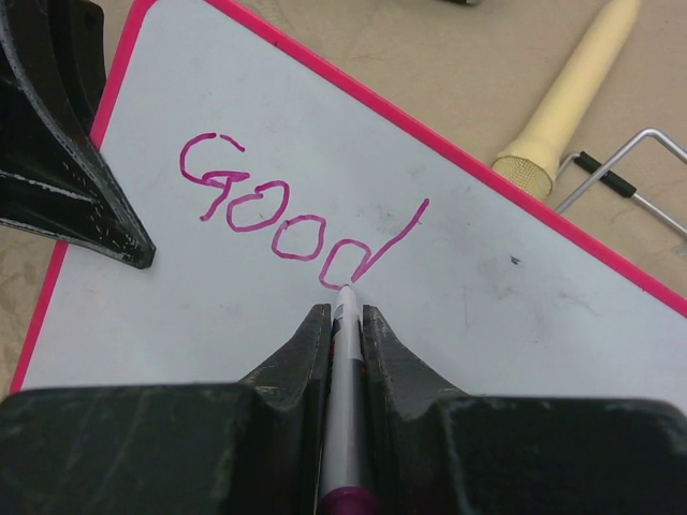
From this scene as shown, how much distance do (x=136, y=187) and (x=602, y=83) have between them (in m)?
0.361

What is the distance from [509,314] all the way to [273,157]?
11.7 cm

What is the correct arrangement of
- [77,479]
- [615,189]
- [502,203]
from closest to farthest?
[77,479]
[502,203]
[615,189]

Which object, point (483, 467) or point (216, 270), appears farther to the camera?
point (216, 270)

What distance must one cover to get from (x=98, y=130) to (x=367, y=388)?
6.54 inches

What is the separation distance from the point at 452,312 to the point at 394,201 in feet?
0.176

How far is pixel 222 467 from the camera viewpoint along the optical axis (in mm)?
30

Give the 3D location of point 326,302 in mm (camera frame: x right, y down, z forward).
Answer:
(-11, 17, 189)

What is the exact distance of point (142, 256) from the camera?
19.4cm

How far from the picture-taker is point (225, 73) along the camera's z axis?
0.543 feet

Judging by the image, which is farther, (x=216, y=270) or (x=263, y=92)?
(x=216, y=270)

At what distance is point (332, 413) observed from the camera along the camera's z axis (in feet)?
0.289

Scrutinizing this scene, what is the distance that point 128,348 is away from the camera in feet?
0.723

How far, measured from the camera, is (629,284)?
163 millimetres

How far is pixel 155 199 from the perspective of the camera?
0.189m

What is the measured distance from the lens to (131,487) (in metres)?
0.029

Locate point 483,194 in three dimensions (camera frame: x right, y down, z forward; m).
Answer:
(0.051, -0.027, 0.162)

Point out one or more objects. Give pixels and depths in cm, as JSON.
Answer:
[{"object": "marker", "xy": [346, 430], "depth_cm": 8.0}, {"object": "wooden handle", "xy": [569, 97], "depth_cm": 32.8}]
